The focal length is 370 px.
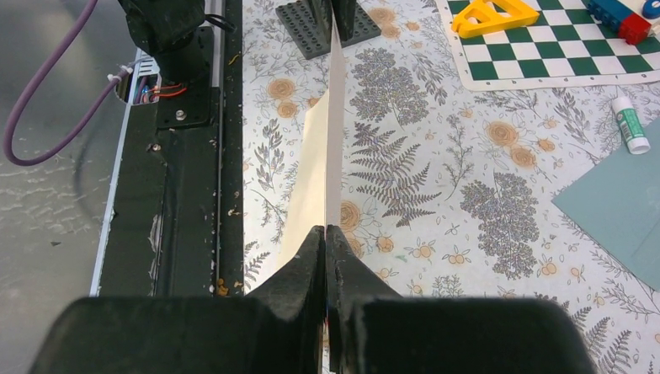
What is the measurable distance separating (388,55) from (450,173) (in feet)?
0.71

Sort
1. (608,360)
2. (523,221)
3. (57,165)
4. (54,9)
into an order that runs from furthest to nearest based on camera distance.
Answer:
(54,9) > (57,165) > (523,221) > (608,360)

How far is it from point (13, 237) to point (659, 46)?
90.3 centimetres

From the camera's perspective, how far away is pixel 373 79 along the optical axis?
1.715 ft

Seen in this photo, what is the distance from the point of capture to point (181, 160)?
457 millimetres

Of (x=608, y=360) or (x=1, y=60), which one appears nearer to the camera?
(x=608, y=360)

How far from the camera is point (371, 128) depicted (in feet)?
1.57

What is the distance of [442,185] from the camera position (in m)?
0.43

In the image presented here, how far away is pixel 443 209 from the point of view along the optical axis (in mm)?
419

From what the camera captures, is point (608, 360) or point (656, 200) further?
point (656, 200)

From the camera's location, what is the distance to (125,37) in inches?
22.79

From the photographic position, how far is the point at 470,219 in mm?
412

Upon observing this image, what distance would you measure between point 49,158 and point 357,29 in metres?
0.47

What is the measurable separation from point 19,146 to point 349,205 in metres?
0.44

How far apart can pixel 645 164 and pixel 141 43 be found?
632 mm

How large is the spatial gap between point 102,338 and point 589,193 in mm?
512

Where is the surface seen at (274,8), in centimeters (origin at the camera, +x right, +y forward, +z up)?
(-9.3, 60.8, 30.0)

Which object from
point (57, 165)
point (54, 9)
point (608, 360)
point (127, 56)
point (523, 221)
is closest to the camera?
point (608, 360)

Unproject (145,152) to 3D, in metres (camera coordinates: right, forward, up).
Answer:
(-0.236, 0.462, 0.044)

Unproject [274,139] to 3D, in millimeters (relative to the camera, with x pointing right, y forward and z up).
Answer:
(-73, 473, 62)

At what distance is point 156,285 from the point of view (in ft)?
1.24

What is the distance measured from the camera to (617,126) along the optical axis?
473 mm

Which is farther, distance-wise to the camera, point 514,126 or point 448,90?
point 448,90
